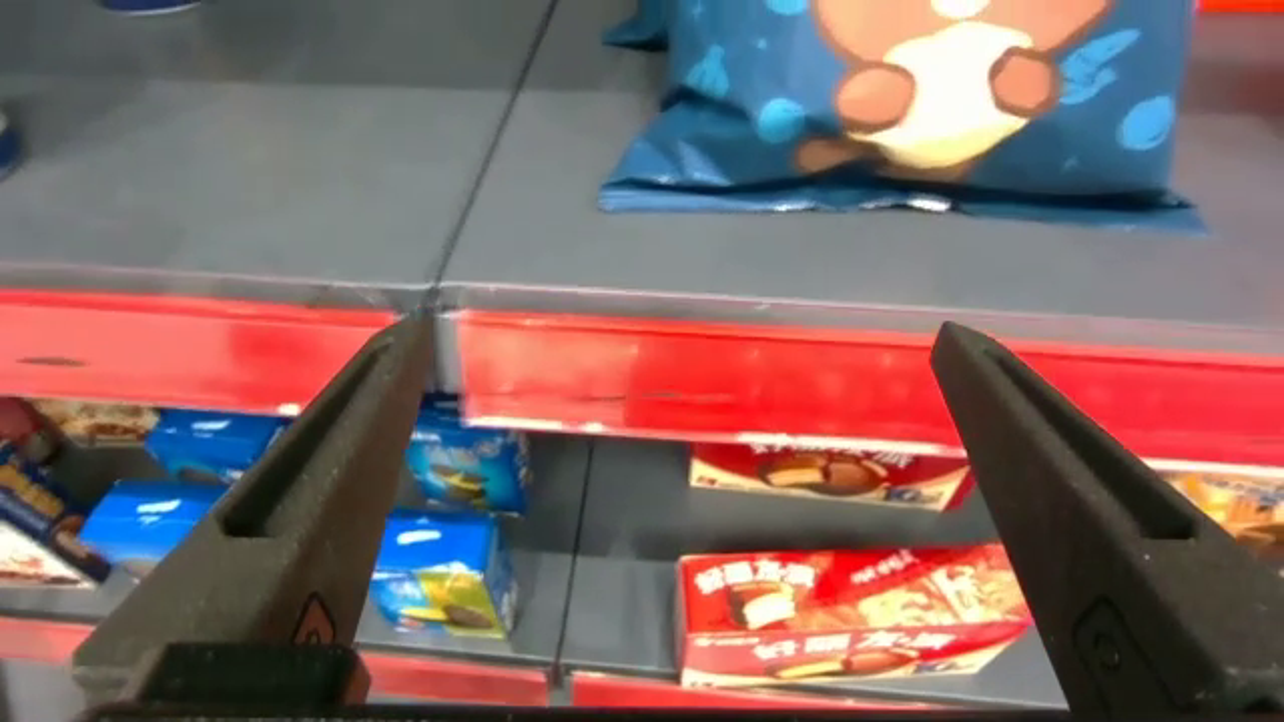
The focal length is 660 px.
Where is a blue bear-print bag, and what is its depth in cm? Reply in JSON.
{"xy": [974, 107], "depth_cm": 19.8}
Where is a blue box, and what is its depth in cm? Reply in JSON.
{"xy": [470, 462], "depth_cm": 55.2}
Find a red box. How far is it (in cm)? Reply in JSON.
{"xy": [791, 614], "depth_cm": 44.0}
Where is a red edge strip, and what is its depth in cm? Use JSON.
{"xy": [37, 640], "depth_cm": 55.4}
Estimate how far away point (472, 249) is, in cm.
23.1
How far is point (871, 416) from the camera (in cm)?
21.2
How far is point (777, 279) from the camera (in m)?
0.217
